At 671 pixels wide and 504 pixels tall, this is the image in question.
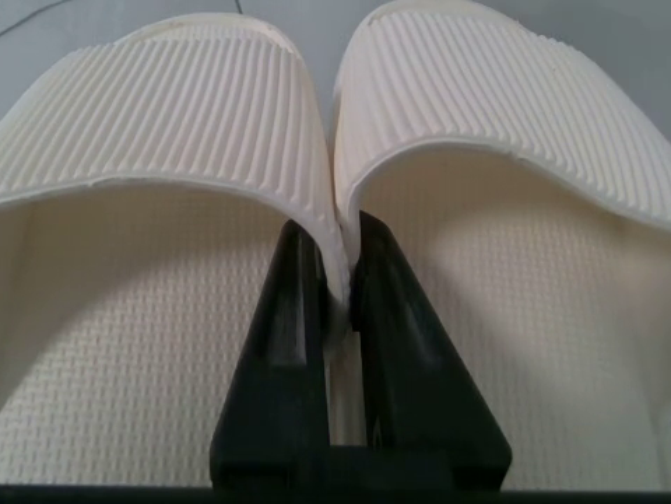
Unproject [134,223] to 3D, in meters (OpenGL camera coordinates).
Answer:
(-0.075, 0.011, -0.166)

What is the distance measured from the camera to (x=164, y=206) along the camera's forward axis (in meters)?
0.163

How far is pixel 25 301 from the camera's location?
5.88 inches

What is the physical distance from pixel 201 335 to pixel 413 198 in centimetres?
7.5

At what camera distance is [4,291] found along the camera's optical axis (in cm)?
14.6

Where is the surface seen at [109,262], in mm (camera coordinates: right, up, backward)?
(-82, -4, -161)

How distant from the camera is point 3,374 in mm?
138

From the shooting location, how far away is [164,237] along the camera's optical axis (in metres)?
0.168

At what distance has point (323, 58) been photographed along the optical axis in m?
0.429

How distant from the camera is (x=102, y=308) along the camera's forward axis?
15.2cm

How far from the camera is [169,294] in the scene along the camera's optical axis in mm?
155

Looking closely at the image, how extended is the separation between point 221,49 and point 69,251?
9.0 cm

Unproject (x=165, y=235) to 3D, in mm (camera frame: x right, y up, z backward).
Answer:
(-64, 6, -168)

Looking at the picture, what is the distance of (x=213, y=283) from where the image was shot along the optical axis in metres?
0.153
